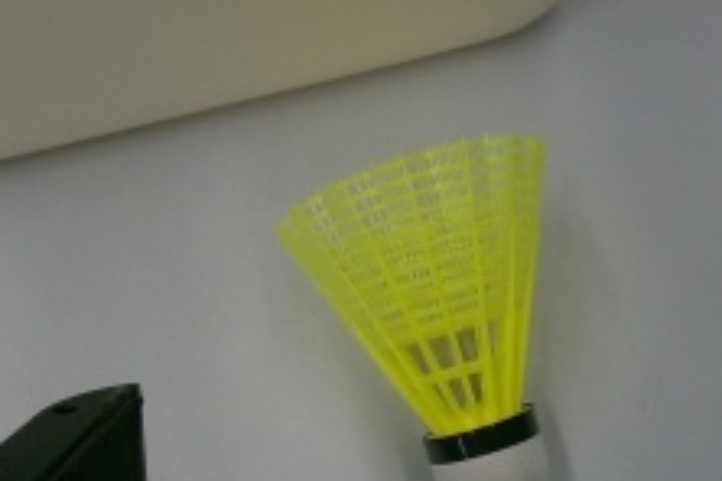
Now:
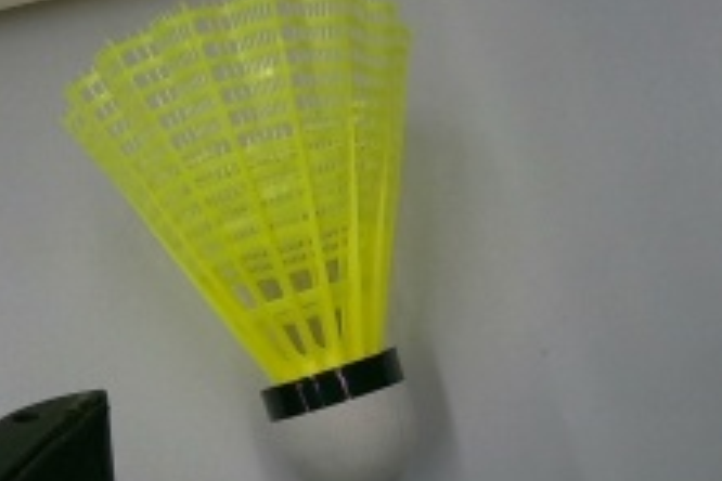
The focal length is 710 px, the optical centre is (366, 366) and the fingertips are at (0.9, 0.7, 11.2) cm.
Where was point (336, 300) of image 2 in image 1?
[494, 369]
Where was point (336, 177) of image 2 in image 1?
[501, 274]
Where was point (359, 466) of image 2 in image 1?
out of view
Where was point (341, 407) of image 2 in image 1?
[493, 455]
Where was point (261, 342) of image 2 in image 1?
[431, 402]
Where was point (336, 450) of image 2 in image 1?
out of view
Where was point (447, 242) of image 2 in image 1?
[566, 314]
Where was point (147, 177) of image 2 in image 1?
[351, 274]
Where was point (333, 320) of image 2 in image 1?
[491, 384]
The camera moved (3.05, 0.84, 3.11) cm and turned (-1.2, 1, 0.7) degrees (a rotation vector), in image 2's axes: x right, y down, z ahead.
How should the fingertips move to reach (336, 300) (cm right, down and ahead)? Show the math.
Same point in image 1: (494, 369)
Lens distortion: small
Without the rotation = (494, 369) rotated by (1.2, -1, -0.7) degrees = (481, 353)
Disparity in x = 481 - 336 = 145 px
Pixels from centre = 481 - 366 = 115 px
Depth = (focal length * move right - pixels from centre * move ahead) / disparity = (710 * 3.05 - 115 * 3.11) / 145 = (2165.5 - 357.65) / 145 = 1807.85 / 145 = 12.5 cm
Right of the camera = (x - centre x) * depth / focal length = (336 - 366) * 12.5 / 710 = -0.5 cm
Down from the camera = (y - centre y) * depth / focal length = (300 - 366) * 12.5 / 710 = -1.2 cm
From the fingertips = (right, down, depth) - fingertips = (-0.5, -1.2, 12.5) - (0.9, 0.7, 11.2) = (-1.4, -1.9, 1.3) cm
Would closing now pinch that exact spot? no
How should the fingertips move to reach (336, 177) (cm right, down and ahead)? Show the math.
Same point in image 1: (501, 274)
Lens distortion: small
Without the rotation = (501, 274) rotated by (1.2, -1, -0.7) degrees = (487, 258)
Disparity in x = 487 - 336 = 151 px
Pixels from centre = 487 - 366 = 121 px
Depth = (focal length * move right - pixels from centre * move ahead) / disparity = (710 * 3.05 - 121 * 3.11) / 151 = (2165.5 - 376.31) / 151 = 1789.19 / 151 = 11.8 cm
Right of the camera = (x - centre x) * depth / focal length = (336 - 366) * 11.8 / 710 = -0.5 cm
Down from the camera = (y - centre y) * depth / focal length = (177 - 366) * 11.8 / 710 = -3.1 cm
From the fingertips = (right, down, depth) - fingertips = (-0.5, -3.1, 11.8) - (0.9, 0.7, 11.2) = (-1.4, -3.8, 0.6) cm
Would closing now pinch that exact spot? no
